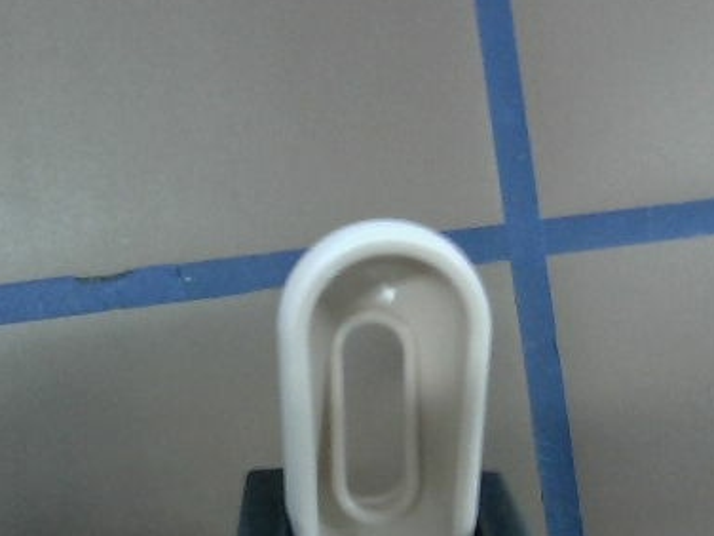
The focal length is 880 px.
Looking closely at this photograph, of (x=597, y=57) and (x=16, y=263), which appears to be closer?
(x=16, y=263)

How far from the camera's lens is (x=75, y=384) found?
210 millimetres

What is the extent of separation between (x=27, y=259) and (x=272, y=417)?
71 millimetres

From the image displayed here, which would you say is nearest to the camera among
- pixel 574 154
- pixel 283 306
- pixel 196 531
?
pixel 283 306

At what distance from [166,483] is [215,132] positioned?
0.088 m

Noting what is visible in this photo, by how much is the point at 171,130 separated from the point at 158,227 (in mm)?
24

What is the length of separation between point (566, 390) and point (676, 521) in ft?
0.145

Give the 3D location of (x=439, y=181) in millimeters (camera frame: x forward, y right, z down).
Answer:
(227, 21, -22)

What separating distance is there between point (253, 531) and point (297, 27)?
5.53 inches

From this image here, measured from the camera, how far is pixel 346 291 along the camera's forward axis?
14.9 centimetres

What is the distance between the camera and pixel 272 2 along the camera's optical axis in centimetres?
22.6

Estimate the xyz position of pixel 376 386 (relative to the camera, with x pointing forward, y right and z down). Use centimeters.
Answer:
(20.9, 0.5, 2.8)

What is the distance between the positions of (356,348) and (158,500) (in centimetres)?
6.1

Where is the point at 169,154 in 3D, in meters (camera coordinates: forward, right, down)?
(0.218, -0.047, -0.028)

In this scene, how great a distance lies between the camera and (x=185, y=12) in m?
0.223

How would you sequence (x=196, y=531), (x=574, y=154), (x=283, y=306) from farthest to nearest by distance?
(x=574, y=154)
(x=196, y=531)
(x=283, y=306)

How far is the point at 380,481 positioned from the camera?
20.9 cm

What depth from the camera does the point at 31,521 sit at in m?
0.205

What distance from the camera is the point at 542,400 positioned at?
22.5 cm

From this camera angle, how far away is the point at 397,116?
0.227 m

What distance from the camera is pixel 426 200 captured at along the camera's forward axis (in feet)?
0.740

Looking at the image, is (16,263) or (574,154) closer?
(16,263)
